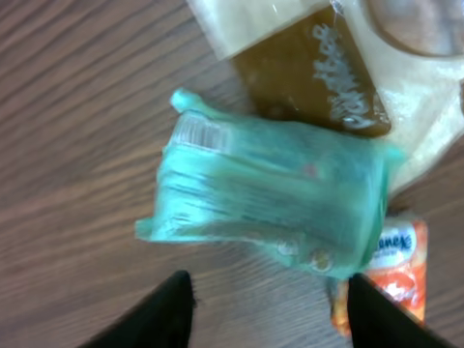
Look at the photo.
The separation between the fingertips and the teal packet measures 70 mm.
